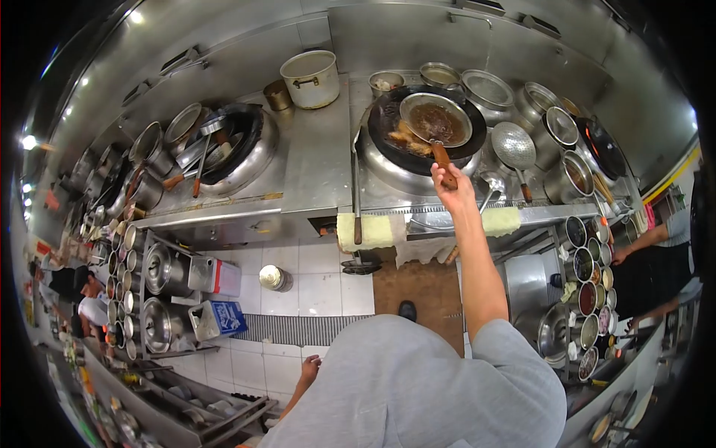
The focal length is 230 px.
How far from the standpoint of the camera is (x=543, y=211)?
77.8 cm

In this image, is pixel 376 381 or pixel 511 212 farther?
pixel 511 212

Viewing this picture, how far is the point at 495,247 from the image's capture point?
1.502 m

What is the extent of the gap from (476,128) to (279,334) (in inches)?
70.29

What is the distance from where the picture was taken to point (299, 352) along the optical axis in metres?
1.432

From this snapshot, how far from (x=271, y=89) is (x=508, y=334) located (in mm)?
1544

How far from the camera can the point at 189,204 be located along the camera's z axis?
1.036 m

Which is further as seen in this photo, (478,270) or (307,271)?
(307,271)

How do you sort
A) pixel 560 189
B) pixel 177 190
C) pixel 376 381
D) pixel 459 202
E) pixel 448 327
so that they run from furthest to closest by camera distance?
1. pixel 448 327
2. pixel 177 190
3. pixel 560 189
4. pixel 459 202
5. pixel 376 381

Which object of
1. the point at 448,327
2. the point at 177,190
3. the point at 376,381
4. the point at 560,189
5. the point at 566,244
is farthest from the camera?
the point at 448,327

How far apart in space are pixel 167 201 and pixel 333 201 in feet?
3.792

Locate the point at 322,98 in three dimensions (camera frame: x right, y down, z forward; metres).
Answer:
(-0.190, -0.621, 1.000)

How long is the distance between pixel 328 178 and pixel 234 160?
465 mm

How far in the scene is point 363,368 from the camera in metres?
0.298

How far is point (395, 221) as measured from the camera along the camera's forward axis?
79.6 cm

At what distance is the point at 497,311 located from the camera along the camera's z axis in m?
0.369

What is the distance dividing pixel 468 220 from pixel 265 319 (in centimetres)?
165.3

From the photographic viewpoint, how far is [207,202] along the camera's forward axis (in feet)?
3.310

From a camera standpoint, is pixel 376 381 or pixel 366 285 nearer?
pixel 376 381

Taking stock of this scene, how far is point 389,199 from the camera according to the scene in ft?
2.952

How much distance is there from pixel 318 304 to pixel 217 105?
1.521 m

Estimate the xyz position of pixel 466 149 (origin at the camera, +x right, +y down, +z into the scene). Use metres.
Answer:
(0.384, -0.271, 0.741)

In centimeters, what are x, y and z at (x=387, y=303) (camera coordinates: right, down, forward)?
(18.0, 53.7, 148.5)
